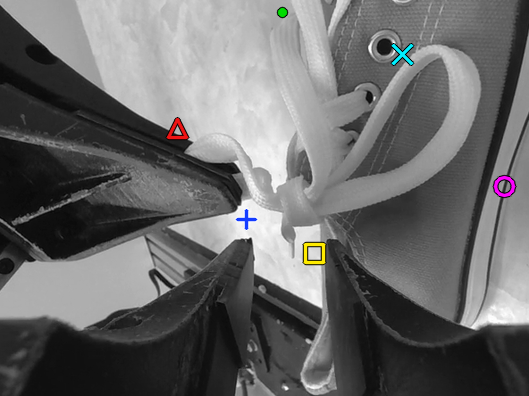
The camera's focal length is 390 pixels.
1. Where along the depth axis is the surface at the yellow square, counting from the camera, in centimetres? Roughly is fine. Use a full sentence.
The surface at the yellow square is at a depth of 27 centimeters.
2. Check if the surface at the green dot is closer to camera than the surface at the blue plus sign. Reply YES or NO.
YES
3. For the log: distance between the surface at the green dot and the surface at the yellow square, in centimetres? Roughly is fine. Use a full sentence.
Measured in 3D, the distance from the surface at the green dot to the surface at the yellow square is 16 centimeters.
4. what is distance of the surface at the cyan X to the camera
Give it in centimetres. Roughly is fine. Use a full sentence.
Along the camera's viewing axis, the surface at the cyan X is 11 centimeters out.
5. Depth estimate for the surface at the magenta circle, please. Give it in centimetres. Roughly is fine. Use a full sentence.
In camera coordinates, the surface at the magenta circle has a depth of 13 centimeters.
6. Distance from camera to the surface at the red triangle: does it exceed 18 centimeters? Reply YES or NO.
YES
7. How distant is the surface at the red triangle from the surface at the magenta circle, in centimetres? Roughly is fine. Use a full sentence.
The estimated distance from the surface at the red triangle to the surface at the magenta circle is 34 centimeters.
